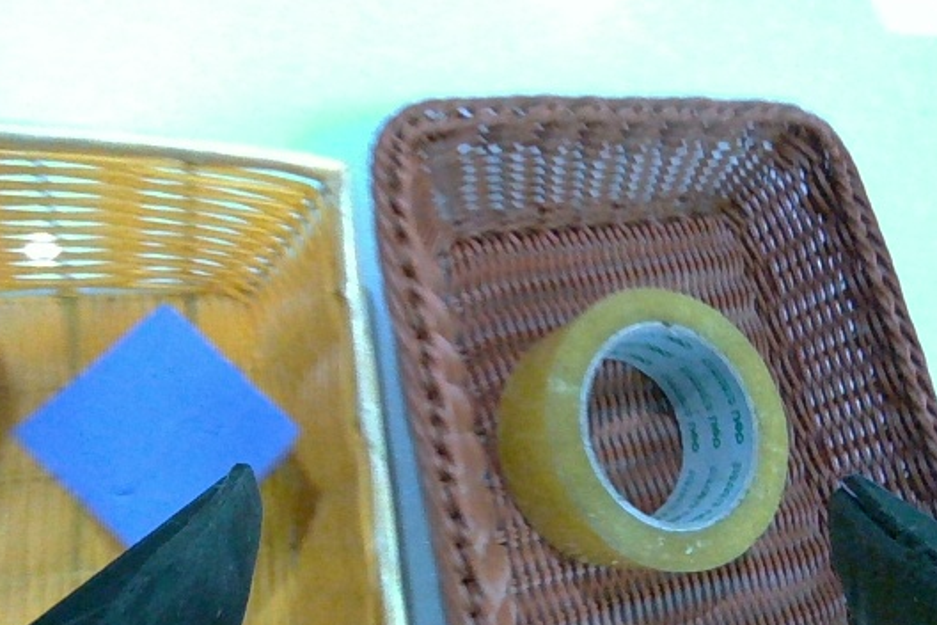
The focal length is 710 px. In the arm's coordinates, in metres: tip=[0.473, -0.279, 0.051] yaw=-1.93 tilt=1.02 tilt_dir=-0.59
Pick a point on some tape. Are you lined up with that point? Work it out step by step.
Tape: pixel (646, 427)
Where the gripper would land if it went straight down: (308, 608)
Gap right in the image ≈ 0.147 m
Gap up in the image ≈ 0.087 m
Image right, in the arm's axes = (cos(yaw), sin(yaw)) = (cos(-1.93), sin(-1.93)) = (-0.352, -0.936)
Image up, in the arm's axes = (-sin(yaw), cos(yaw)) = (0.936, -0.352)
Move = gap right · image right + gap up · image up = 0.147 · (-0.352, -0.936) + 0.087 · (0.936, -0.352) = (0.030, -0.168) m
Target = tip + move = (0.473, -0.279) + (0.030, -0.168) = (0.503, -0.447) m
Length of the move = √(0.030² + (-0.168)²) = 0.171 m
Lined up (within 0.02 m)? 0.171 ≥ 0.02, so no
